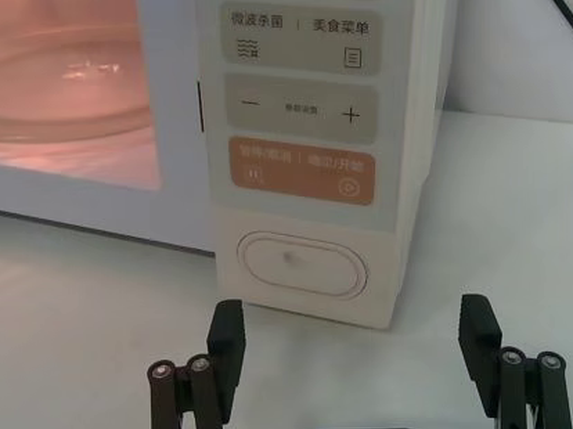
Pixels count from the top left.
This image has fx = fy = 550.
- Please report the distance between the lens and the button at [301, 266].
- 233 millimetres
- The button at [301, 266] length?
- 57 millimetres
